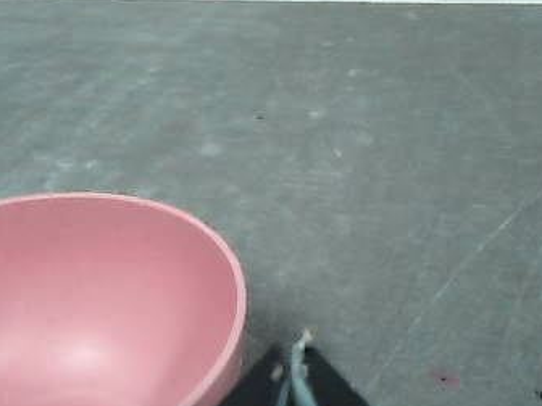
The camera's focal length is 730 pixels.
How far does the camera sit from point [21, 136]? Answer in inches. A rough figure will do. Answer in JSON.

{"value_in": 20}

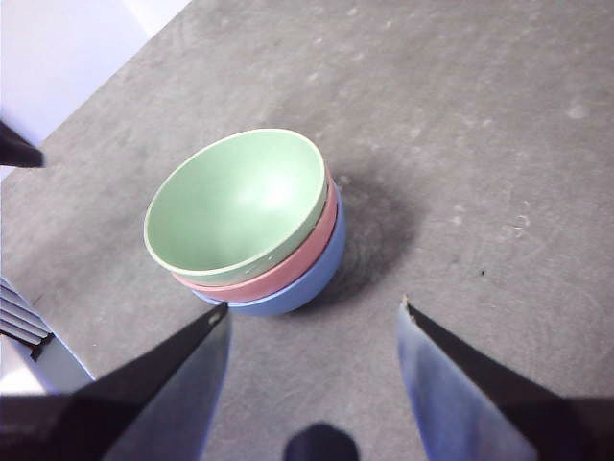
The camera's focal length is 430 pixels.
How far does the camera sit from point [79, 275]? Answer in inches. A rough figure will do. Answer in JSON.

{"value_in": 20}

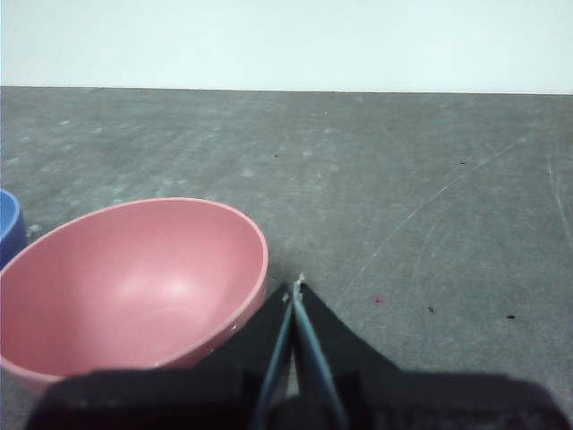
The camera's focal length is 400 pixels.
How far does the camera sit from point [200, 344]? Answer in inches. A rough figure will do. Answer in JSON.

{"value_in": 6}

